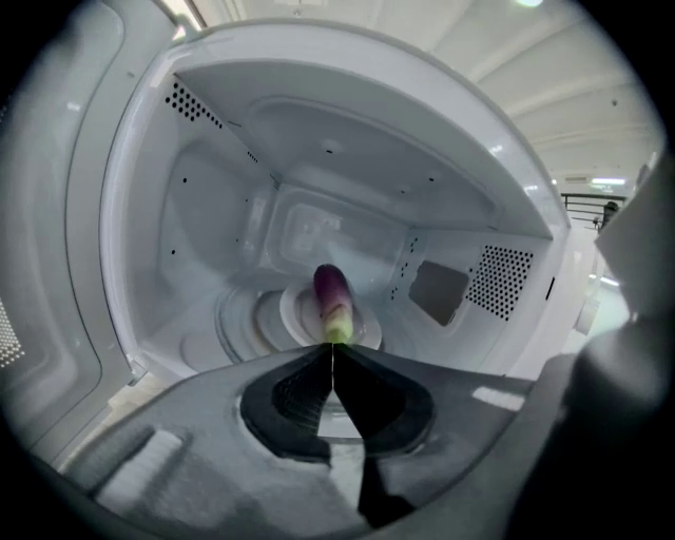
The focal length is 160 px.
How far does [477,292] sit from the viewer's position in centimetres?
13.4

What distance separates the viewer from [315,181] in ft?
0.786

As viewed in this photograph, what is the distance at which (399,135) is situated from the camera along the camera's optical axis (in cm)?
7.3

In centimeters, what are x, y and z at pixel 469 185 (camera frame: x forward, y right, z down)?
(8.9, 9.9, -6.3)

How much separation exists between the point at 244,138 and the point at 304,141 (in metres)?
0.057

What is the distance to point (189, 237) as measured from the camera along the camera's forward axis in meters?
0.118

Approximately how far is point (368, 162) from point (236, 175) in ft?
0.491

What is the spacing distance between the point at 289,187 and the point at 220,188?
0.502ft

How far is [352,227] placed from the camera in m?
0.308

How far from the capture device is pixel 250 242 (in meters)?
0.262

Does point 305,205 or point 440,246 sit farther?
point 305,205

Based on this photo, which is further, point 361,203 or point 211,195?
point 361,203

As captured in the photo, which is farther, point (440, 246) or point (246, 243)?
point (246, 243)

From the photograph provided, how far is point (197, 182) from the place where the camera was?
0.332 ft

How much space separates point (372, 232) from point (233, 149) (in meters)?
0.265

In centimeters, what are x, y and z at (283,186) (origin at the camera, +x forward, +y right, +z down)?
(26.9, -9.8, -15.6)

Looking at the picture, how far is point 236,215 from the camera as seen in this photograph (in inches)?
7.91
